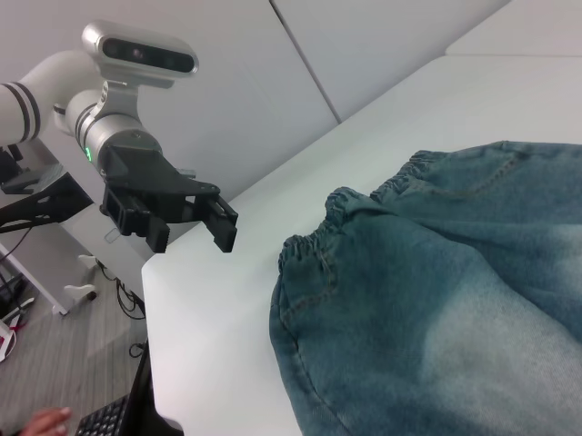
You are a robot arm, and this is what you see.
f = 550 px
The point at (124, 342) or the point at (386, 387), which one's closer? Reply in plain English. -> Looks like the point at (386, 387).
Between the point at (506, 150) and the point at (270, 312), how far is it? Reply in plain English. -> They're about 267 mm apart.
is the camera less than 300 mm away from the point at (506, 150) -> No
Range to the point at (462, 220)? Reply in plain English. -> Roughly 480 mm.
